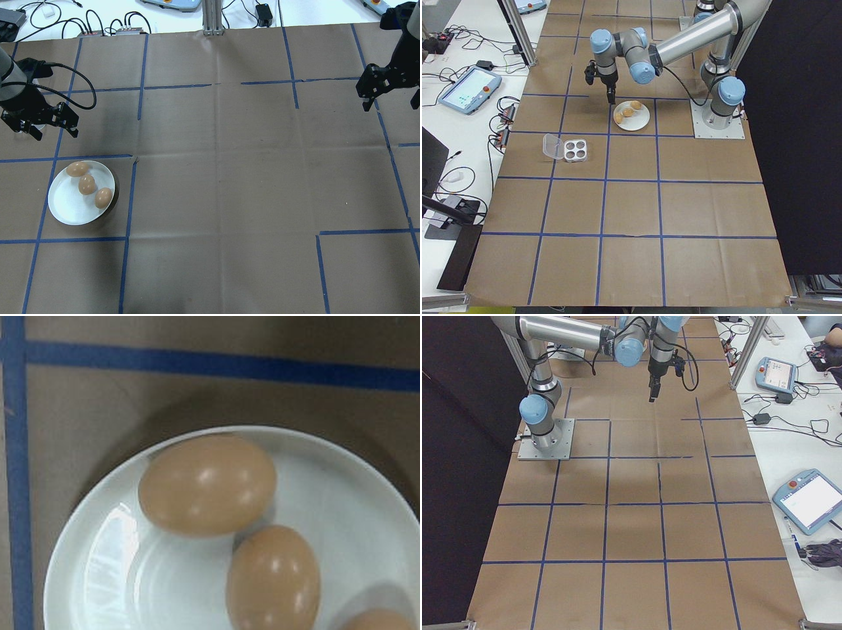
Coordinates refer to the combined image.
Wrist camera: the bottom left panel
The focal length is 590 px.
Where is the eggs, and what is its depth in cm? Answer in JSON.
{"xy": [272, 587], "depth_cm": 25.8}
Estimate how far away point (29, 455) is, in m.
0.27
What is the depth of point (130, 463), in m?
0.25
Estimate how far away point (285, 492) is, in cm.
27.3
